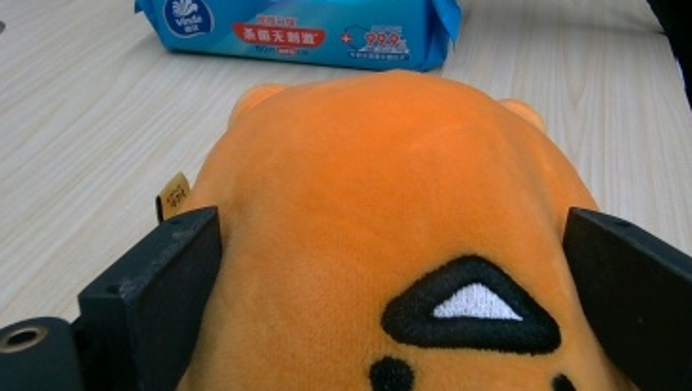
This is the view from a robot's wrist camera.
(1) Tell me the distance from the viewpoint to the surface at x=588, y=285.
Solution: Approximately 0.083 m.
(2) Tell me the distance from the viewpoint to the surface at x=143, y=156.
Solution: Approximately 0.231 m.
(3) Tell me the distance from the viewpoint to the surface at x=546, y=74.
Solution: Approximately 0.272 m.
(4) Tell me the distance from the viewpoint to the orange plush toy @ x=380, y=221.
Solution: Approximately 0.075 m.
